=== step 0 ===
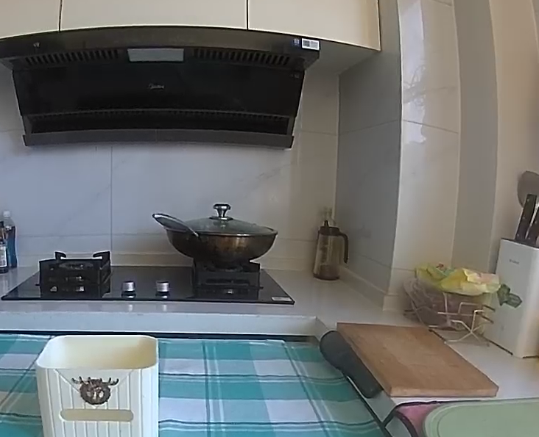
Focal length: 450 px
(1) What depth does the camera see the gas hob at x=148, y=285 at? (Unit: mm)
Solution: 1199
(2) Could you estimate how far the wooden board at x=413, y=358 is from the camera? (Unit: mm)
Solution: 756
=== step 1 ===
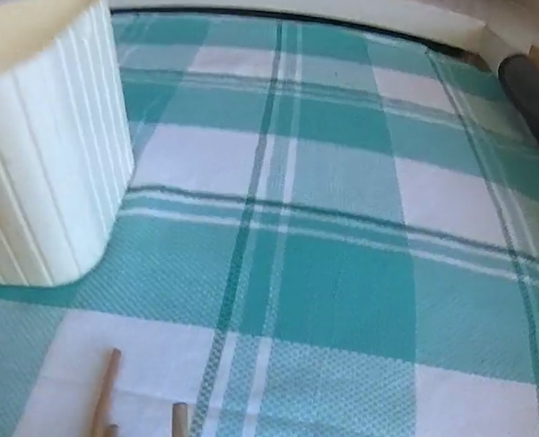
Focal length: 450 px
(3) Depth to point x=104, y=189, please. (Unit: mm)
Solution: 227
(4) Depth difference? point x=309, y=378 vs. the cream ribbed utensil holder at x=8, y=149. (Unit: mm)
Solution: 39
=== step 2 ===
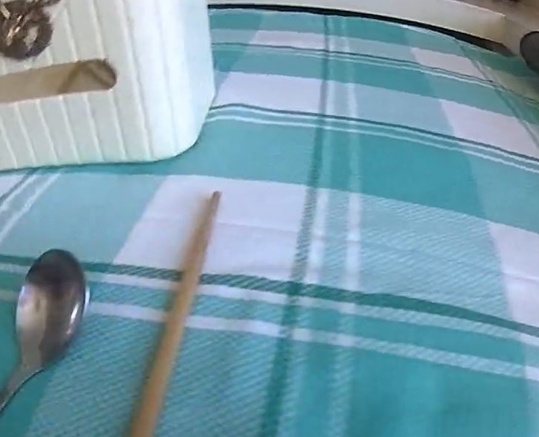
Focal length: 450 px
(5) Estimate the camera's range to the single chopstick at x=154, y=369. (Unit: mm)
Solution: 143
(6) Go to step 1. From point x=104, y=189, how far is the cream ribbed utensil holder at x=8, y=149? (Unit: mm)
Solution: 74
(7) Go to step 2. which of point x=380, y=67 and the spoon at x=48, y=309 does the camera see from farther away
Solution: point x=380, y=67
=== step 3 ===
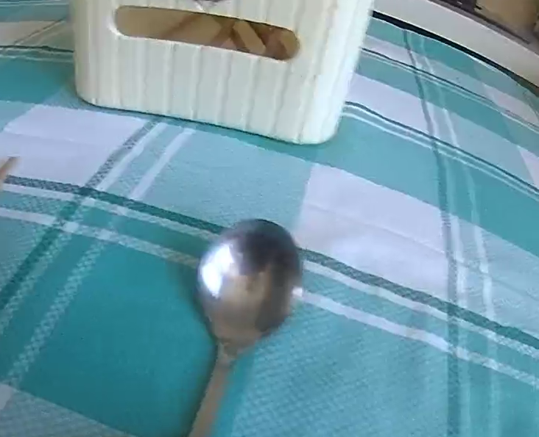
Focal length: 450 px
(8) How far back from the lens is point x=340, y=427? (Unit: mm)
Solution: 133
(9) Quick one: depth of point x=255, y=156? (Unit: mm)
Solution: 240
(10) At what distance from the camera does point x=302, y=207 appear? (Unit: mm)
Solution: 215
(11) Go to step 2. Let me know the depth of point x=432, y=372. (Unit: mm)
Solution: 149
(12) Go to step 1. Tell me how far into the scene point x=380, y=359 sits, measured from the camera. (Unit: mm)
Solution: 206
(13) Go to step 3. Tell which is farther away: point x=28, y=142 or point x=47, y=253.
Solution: point x=28, y=142
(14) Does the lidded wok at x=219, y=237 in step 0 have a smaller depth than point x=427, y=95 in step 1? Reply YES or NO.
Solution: NO
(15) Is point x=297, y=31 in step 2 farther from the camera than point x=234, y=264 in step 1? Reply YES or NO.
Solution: YES
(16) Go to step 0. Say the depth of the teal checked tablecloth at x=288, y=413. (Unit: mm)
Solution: 670
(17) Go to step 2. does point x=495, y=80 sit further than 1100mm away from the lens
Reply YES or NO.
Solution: NO
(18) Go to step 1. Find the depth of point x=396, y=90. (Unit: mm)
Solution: 423
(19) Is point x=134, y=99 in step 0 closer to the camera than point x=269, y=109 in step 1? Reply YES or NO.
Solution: NO
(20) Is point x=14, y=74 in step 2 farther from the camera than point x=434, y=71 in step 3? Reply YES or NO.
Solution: NO
